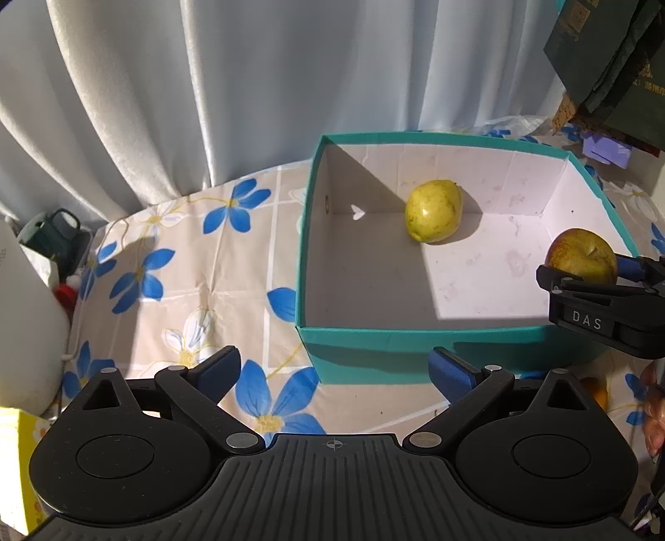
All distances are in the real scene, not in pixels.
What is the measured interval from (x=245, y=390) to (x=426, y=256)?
0.22m

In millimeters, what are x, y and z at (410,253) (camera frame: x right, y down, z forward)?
(82, -23, 323)

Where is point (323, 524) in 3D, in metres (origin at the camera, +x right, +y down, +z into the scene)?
(-0.002, 0.040, 0.038)

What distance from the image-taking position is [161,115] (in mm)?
309

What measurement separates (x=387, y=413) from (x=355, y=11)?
454 mm

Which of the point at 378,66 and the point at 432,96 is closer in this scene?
the point at 378,66

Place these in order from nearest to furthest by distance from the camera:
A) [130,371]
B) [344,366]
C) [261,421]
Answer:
[344,366], [261,421], [130,371]

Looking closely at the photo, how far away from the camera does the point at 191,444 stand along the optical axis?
5.5cm

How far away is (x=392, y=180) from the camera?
0.32 m

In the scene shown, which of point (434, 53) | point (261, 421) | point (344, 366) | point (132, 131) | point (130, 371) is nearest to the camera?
point (344, 366)

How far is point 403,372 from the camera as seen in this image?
213 millimetres

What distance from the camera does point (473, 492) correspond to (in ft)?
0.14

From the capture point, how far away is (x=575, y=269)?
0.17 metres

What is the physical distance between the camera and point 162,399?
0.264 feet

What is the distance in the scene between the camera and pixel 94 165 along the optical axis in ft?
1.10

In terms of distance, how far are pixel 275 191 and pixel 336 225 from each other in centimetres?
11.0

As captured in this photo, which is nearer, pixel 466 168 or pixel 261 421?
pixel 261 421

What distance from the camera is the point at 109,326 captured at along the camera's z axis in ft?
0.99

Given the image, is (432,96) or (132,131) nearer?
(132,131)

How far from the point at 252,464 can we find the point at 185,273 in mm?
325

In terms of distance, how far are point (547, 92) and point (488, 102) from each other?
0.16 metres

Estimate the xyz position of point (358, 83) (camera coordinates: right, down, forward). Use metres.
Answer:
(0.036, -0.274, 0.385)
